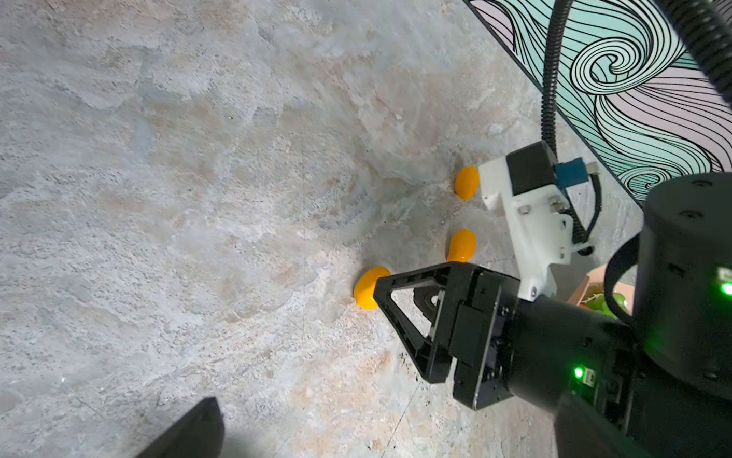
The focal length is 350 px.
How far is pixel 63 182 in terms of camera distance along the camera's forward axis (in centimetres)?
20.7

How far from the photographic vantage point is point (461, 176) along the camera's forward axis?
1.232ft

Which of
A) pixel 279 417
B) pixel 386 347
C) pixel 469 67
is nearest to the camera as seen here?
pixel 279 417

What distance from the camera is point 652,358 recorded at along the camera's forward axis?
0.423 feet

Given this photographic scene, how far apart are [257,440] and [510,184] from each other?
0.752 ft

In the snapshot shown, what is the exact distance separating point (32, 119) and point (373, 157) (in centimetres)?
22.8

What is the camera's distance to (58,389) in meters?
0.20

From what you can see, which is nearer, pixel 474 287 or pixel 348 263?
pixel 474 287

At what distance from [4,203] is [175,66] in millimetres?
118

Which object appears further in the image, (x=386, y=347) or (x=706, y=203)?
(x=386, y=347)

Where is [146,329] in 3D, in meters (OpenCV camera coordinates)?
(-0.130, 0.055, 0.221)

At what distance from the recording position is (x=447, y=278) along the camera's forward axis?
20.7cm

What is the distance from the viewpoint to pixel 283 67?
287mm

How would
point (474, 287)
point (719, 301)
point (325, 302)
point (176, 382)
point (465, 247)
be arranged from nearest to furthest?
point (719, 301) < point (474, 287) < point (176, 382) < point (325, 302) < point (465, 247)

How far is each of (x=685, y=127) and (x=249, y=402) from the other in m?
0.75

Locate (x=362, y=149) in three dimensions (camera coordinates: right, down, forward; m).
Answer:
(-0.003, -0.070, 0.321)

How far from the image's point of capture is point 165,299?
0.23 m

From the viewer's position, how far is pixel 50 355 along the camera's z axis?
198mm

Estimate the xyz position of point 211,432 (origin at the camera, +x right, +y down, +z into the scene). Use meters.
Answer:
(-0.038, 0.048, 0.094)

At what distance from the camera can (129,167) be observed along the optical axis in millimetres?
225

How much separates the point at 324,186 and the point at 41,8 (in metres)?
0.20

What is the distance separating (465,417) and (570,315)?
0.23 metres

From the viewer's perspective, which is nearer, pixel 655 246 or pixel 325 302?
pixel 655 246
